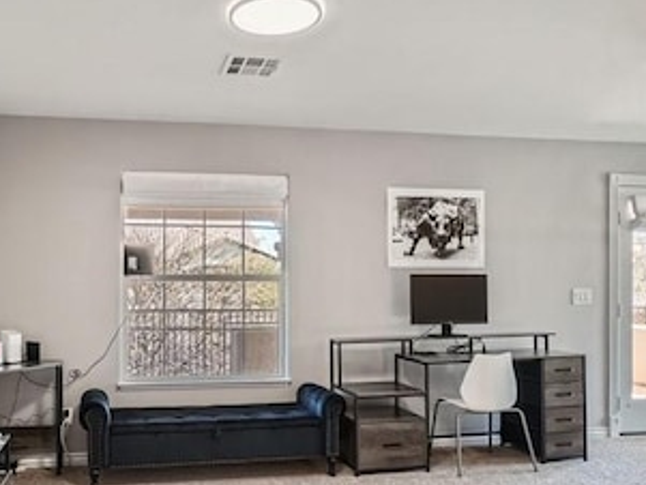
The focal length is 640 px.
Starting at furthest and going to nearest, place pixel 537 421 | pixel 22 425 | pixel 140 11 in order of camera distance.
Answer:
pixel 537 421
pixel 22 425
pixel 140 11

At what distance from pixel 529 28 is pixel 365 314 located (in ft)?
8.21

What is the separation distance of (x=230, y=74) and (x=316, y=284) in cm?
191

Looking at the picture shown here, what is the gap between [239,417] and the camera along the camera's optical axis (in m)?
4.26

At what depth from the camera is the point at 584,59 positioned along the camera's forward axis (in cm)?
374

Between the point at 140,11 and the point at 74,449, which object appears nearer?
the point at 140,11

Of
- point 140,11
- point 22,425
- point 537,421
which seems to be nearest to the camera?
point 140,11

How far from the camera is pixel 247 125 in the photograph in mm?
4889

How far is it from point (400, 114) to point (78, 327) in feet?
9.16

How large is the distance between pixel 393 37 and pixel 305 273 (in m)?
2.16

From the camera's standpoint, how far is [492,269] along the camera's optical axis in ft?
18.1

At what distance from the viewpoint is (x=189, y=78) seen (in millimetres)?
3719

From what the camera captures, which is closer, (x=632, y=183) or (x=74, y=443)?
(x=74, y=443)

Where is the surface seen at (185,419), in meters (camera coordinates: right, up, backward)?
(-0.93, -1.19, -4.15)

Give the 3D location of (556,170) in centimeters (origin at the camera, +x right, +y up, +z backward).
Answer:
(190, 58, -575)

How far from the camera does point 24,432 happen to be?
420 cm

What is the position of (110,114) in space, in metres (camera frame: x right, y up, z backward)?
(-1.53, 0.91, -4.43)

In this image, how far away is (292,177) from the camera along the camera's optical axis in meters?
5.00

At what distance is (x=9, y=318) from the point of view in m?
4.25

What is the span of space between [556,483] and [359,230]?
2.22 meters

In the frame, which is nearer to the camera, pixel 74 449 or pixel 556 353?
pixel 74 449

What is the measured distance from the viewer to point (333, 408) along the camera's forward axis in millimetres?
4365

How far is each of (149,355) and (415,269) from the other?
2.21m
